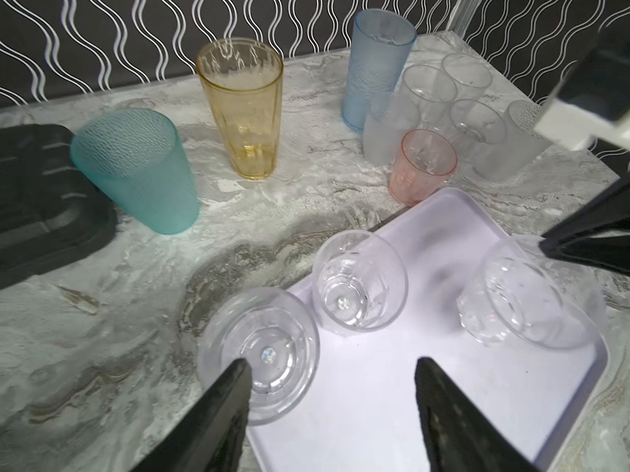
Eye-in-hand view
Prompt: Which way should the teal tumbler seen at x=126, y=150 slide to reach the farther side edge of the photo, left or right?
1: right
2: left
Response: 1

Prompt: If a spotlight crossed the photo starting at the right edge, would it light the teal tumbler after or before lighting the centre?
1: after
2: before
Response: 1

